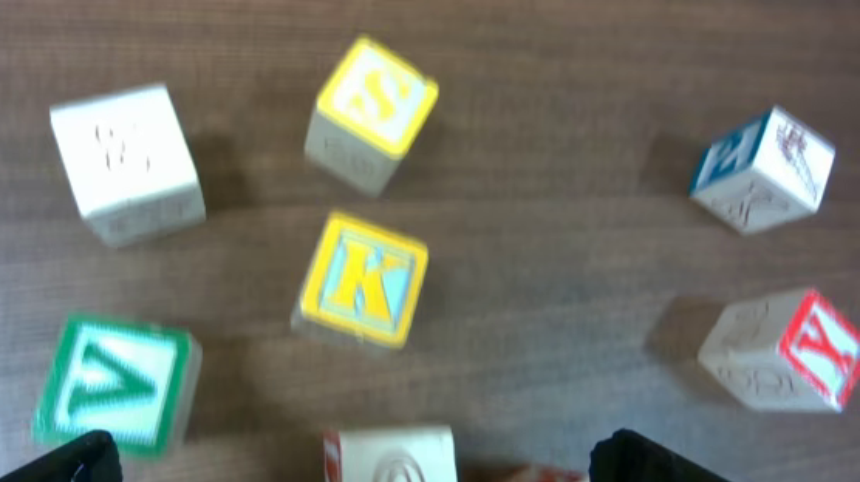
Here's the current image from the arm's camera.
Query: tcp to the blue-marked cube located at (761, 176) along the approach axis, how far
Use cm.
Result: 11.0
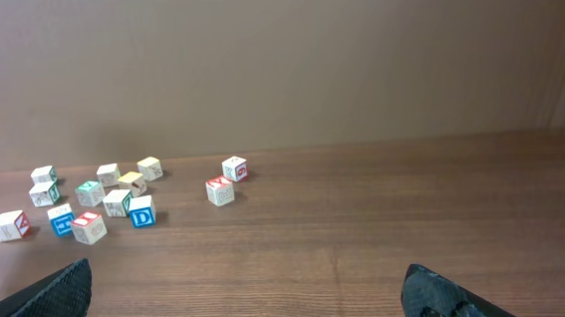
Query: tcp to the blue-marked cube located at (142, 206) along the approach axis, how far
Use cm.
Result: 29.8
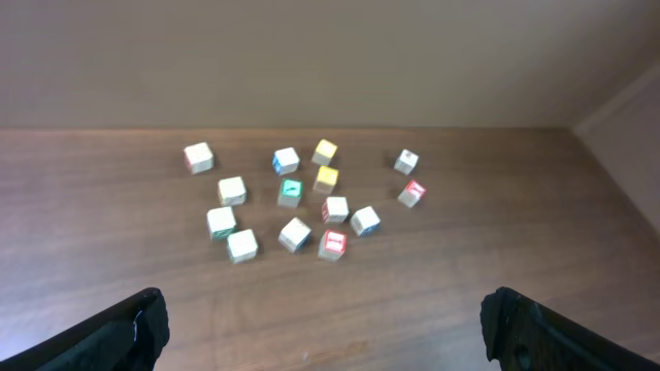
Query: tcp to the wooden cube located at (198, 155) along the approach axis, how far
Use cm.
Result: 38.9
